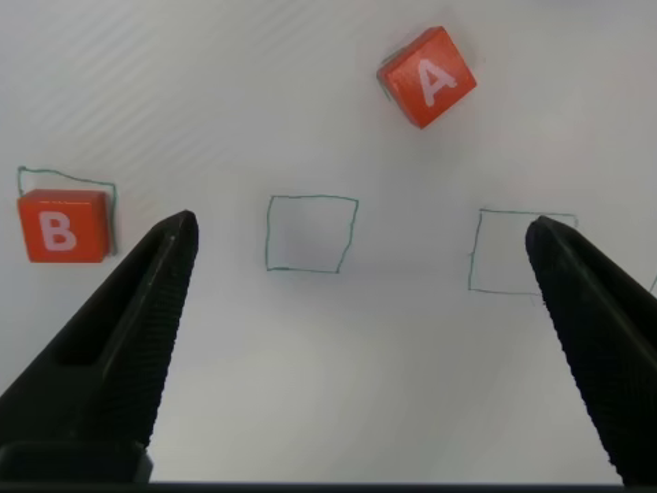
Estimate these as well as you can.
As seen in the photo, which lies farther from the camera: the spot at [8, 86] or the spot at [218, 432]?
(A) the spot at [218, 432]
(B) the spot at [8, 86]
A
From where this photo was taken, how far away is the spot at [155, 310]?
(A) 14cm
(B) 10cm
B
If I drew a straight line from the spot at [129, 300] to the spot at [218, 432], how long would it be?
(A) 10cm
(B) 14cm
(C) 20cm
(D) 7cm
C
